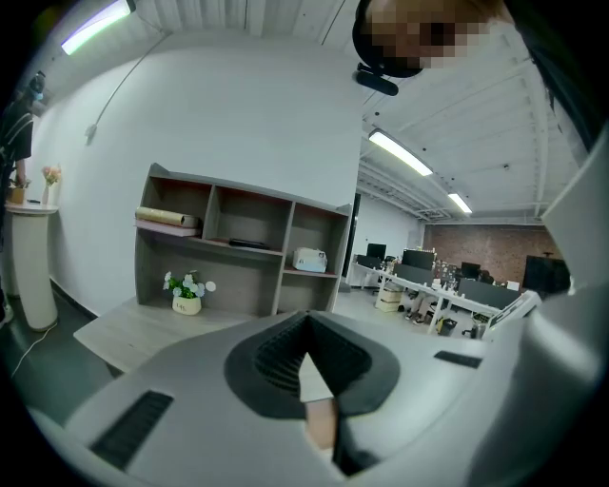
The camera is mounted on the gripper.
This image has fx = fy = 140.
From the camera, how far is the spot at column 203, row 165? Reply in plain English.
The depth at the spot at column 203, row 165 is 0.5 m.
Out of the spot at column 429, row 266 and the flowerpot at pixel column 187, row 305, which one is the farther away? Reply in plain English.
As for the spot at column 429, row 266 and the flowerpot at pixel column 187, row 305, the farther away is the spot at column 429, row 266.
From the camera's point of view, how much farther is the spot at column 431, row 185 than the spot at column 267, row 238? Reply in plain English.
Depth-wise, the spot at column 431, row 185 exceeds the spot at column 267, row 238 by 1.8 m.
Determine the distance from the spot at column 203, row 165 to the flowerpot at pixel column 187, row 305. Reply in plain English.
The vector from the spot at column 203, row 165 to the flowerpot at pixel column 187, row 305 has a length of 0.6 m.
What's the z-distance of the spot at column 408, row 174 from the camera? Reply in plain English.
Seen from the camera, the spot at column 408, row 174 lies at a depth of 2.4 m.
